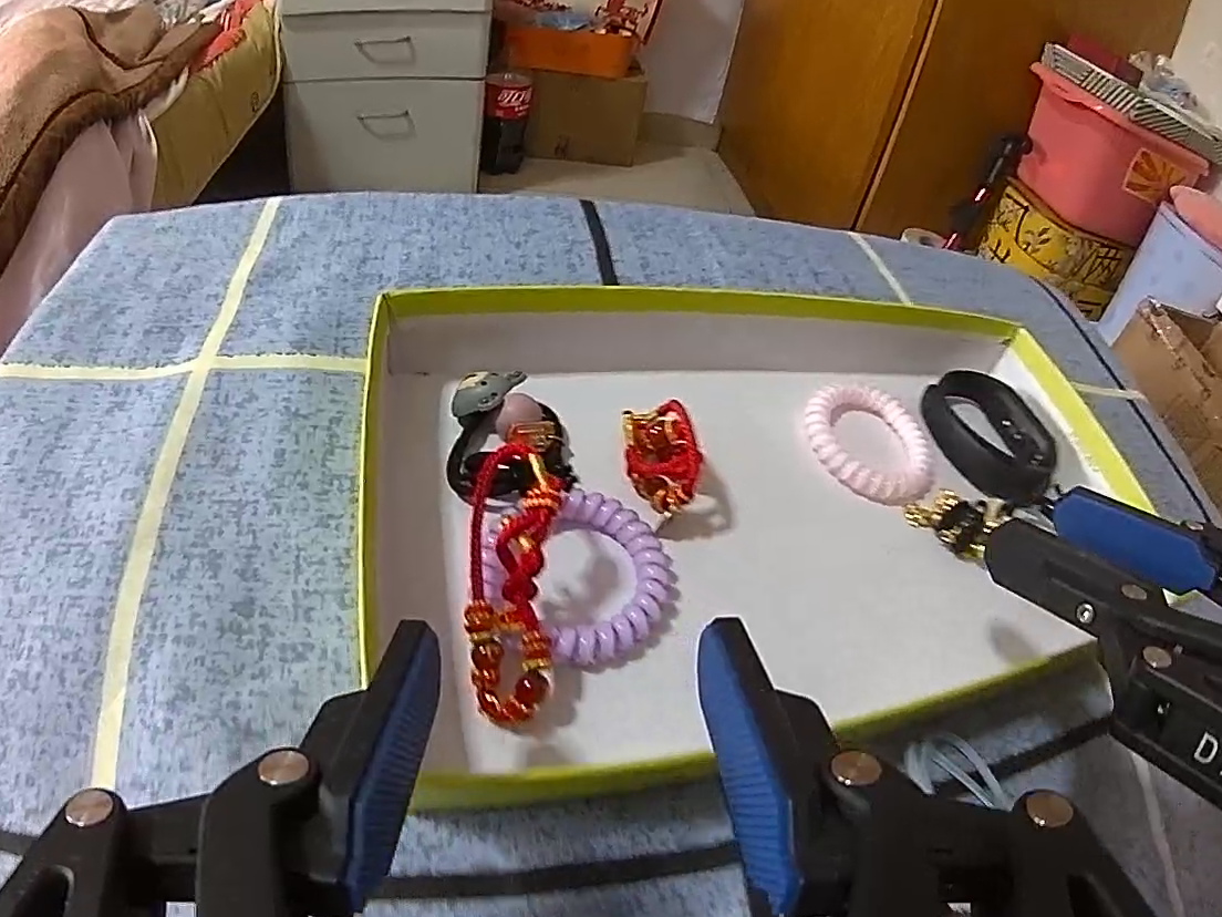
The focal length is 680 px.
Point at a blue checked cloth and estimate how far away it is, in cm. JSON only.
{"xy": [156, 497], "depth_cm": 17.7}
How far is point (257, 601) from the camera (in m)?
0.163
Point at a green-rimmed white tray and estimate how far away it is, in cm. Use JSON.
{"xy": [687, 304], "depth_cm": 22.8}
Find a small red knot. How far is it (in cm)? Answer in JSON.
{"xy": [662, 459], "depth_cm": 19.8}
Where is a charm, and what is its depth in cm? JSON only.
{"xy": [482, 395], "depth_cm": 20.5}
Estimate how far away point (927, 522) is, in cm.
20.8
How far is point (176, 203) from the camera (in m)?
0.758
